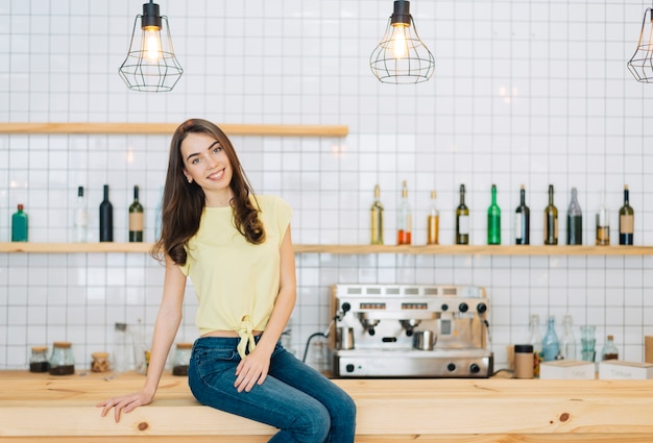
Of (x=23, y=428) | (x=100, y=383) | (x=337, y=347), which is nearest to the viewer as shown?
(x=23, y=428)

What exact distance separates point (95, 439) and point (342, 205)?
2.04 meters

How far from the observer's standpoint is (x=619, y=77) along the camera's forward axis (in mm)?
4051

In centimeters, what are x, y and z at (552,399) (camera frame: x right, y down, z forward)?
(60, 48, 222)

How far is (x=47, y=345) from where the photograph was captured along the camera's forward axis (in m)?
3.91

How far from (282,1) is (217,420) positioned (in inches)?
95.2

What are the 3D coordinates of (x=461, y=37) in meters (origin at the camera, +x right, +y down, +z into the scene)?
(0.65, -0.89, 4.02)

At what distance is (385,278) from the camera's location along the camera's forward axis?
3984 mm

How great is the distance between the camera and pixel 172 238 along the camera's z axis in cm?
227

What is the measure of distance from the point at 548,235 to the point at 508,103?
661mm

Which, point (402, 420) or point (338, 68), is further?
point (338, 68)

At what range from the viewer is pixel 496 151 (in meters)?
4.01

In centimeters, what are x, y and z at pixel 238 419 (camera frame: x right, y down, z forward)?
(-23, 51, 213)

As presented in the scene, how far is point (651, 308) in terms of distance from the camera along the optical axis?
4051mm

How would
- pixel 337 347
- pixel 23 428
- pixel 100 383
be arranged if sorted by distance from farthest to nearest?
pixel 337 347 > pixel 100 383 > pixel 23 428

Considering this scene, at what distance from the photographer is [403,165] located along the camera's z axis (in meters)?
3.99

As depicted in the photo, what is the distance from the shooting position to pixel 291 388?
2.11 meters

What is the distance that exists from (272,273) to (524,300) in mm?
2074

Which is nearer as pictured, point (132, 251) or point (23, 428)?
point (23, 428)

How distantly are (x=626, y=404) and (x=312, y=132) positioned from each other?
201 centimetres

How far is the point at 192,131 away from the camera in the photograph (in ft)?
7.41

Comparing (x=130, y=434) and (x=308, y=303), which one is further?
(x=308, y=303)

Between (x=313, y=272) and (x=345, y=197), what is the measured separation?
0.39 meters
